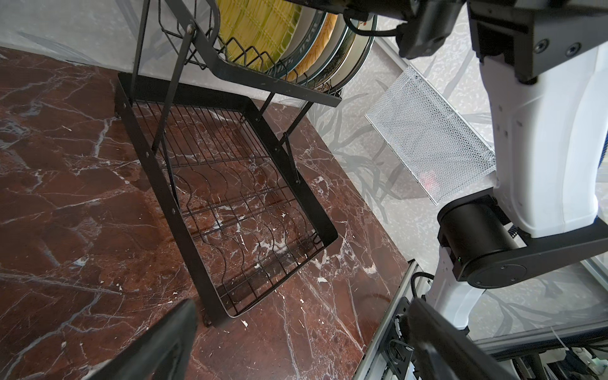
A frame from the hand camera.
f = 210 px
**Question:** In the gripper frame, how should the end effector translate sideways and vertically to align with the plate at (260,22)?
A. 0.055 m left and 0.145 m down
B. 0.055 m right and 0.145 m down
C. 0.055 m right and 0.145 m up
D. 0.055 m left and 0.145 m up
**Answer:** D. 0.055 m left and 0.145 m up

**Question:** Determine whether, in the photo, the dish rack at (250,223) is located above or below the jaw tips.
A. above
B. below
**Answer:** A. above

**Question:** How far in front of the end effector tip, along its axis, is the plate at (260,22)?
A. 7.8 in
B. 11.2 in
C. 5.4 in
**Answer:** B. 11.2 in

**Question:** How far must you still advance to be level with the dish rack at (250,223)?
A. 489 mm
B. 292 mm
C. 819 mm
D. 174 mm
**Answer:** B. 292 mm

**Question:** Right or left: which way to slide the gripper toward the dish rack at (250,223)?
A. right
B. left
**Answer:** B. left

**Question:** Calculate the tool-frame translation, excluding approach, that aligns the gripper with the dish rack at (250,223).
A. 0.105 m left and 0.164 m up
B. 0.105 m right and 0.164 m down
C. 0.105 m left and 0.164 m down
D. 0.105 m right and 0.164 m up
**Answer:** C. 0.105 m left and 0.164 m down

